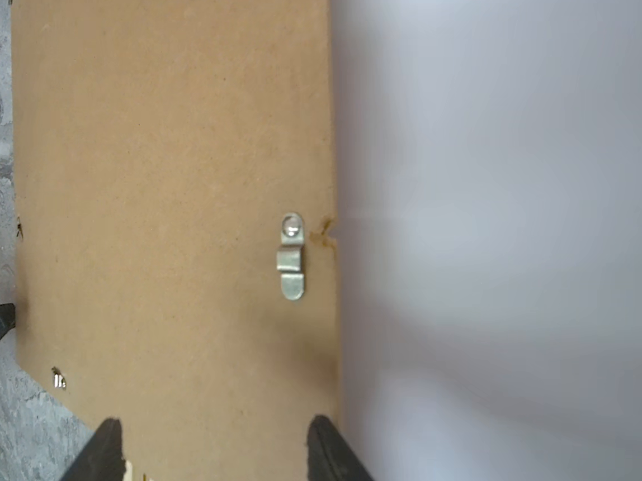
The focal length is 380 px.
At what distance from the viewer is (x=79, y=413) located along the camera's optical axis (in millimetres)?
196

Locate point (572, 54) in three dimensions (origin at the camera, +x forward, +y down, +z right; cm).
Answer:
(10.8, -4.2, 5.7)

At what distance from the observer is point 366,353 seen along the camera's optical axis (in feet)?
0.44

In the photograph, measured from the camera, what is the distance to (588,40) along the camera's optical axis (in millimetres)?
107

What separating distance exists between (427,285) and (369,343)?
26mm

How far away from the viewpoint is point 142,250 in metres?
0.15

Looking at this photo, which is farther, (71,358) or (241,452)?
(71,358)

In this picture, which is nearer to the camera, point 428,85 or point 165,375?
point 428,85

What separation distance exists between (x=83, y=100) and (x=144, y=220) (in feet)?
0.27

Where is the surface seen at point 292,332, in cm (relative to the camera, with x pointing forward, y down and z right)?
(11.8, 2.7, -1.0)

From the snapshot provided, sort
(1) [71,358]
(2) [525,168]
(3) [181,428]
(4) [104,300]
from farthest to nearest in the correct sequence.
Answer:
(1) [71,358], (4) [104,300], (3) [181,428], (2) [525,168]

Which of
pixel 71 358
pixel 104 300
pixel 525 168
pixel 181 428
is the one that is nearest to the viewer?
pixel 525 168

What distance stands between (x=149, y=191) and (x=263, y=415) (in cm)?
9.3

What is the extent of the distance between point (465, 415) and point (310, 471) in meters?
0.05

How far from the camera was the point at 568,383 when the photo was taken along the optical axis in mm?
113

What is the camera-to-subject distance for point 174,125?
0.445ft

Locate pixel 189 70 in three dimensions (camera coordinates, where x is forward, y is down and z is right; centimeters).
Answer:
(13.0, -6.0, -4.9)

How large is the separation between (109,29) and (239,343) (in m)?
0.15

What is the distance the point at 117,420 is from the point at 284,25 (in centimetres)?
11.2

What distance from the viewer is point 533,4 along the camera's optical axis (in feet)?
0.36

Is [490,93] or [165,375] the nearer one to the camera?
[490,93]

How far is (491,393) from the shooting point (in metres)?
0.12

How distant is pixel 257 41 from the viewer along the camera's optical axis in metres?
0.11
